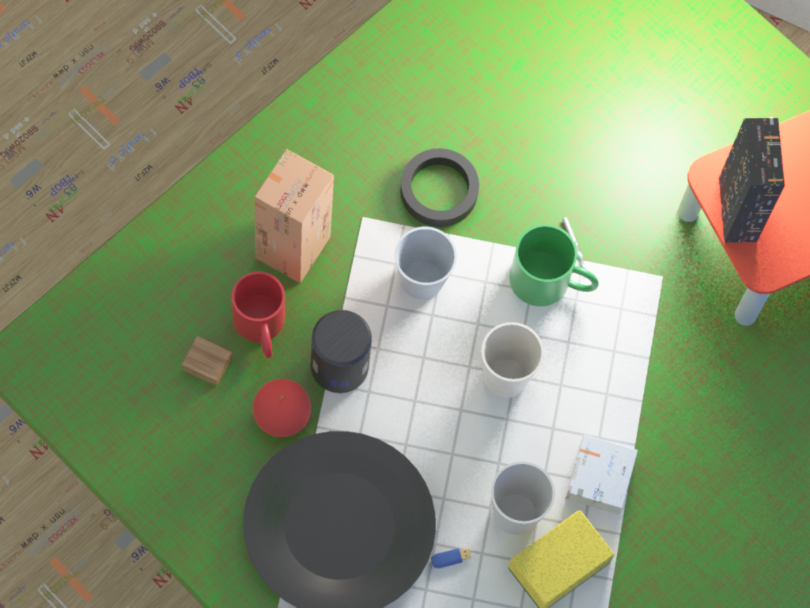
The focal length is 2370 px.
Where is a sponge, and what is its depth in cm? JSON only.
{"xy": [561, 560], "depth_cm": 289.4}
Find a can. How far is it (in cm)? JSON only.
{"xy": [340, 351], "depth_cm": 289.9}
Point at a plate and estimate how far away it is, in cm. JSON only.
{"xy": [339, 522], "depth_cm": 293.1}
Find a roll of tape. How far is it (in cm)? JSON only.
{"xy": [442, 160], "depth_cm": 310.4}
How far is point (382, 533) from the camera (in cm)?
292.9
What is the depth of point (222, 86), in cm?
391.4
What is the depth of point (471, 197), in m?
3.078
